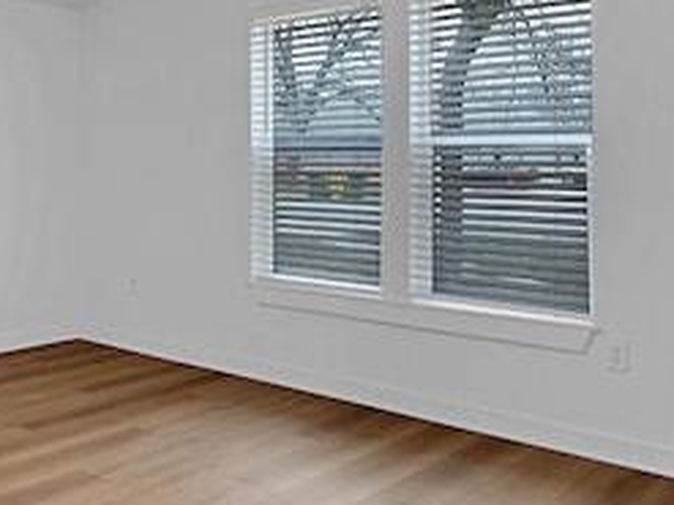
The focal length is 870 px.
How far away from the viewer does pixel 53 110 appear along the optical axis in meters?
5.61

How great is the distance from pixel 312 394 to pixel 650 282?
1.75m

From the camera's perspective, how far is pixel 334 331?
15.4ft

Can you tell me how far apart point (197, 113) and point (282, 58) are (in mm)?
664

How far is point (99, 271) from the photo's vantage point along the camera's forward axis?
581 cm

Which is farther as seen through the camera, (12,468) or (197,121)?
(197,121)

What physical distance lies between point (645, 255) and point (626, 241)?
90mm

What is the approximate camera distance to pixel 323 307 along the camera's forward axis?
4.70 metres

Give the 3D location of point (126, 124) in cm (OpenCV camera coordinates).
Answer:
(-139, -85, 557)

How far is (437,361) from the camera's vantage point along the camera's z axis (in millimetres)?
4320

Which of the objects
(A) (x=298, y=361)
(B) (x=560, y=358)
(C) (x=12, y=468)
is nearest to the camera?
(C) (x=12, y=468)

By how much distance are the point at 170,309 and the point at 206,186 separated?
0.84m

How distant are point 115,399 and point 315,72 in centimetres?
206

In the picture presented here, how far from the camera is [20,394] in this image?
4389 millimetres

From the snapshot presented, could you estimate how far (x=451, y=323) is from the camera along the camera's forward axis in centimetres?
426

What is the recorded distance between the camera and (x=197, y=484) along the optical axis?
3.29 m

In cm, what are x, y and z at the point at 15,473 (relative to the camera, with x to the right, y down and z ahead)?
(-128, 89, 327)

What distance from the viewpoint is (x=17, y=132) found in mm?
5376

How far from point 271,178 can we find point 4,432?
210cm

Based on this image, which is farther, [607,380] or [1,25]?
[1,25]

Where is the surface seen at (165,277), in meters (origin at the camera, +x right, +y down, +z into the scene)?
(-1.11, 0.16, 5.44)

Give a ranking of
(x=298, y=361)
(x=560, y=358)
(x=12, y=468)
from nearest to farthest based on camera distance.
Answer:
(x=12, y=468)
(x=560, y=358)
(x=298, y=361)
